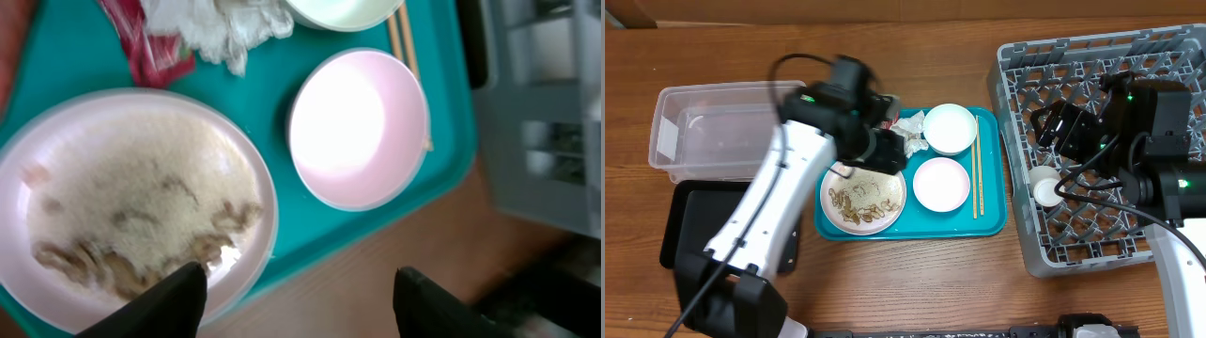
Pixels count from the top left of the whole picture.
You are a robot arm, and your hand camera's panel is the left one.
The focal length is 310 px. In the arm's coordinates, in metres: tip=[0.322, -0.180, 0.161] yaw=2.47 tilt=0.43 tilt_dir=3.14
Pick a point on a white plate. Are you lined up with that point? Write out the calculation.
White plate: at (131, 196)
Where the gripper would land: (232, 174)
Gap right in the image ≈ -0.072 m
Gap up in the image ≈ -0.012 m
Image right, in the arm's axes = (cos(yaw), sin(yaw)) = (cos(2.47), sin(2.47)) = (-0.783, 0.622)
Image up, in the arm's axes = (-sin(yaw), cos(yaw)) = (-0.622, -0.783)
Move = gap right × image right + gap up × image up = -0.072 × (-0.783, 0.622) + (-0.012) × (-0.622, -0.783) = (0.064, -0.035) m
Target = tip + move = (0.322, -0.180) + (0.064, -0.035) = (0.386, -0.215) m
Distance to move = √(0.064² + (-0.035)²) = 0.073 m
Lined up (within 0.02 m)? 0.073 ≥ 0.02, so no
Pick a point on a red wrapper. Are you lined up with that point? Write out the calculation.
Red wrapper: at (141, 52)
Where the gripper would land: (232, 174)
Gap right in the image ≈ -0.056 m
Gap up in the image ≈ 0.085 m
Image right, in the arm's axes = (cos(yaw), sin(yaw)) = (cos(2.47), sin(2.47)) = (-0.783, 0.622)
Image up, in the arm's axes = (-sin(yaw), cos(yaw)) = (-0.622, -0.783)
Move = gap right × image right + gap up × image up = -0.056 × (-0.783, 0.622) + 0.085 × (-0.622, -0.783) = (-0.009, -0.101) m
Target = tip + move = (0.322, -0.180) + (-0.009, -0.101) = (0.313, -0.281) m
Distance to move = √((-0.009)² + (-0.101)²) = 0.101 m
Lined up (within 0.02 m)? 0.101 ≥ 0.02, so no
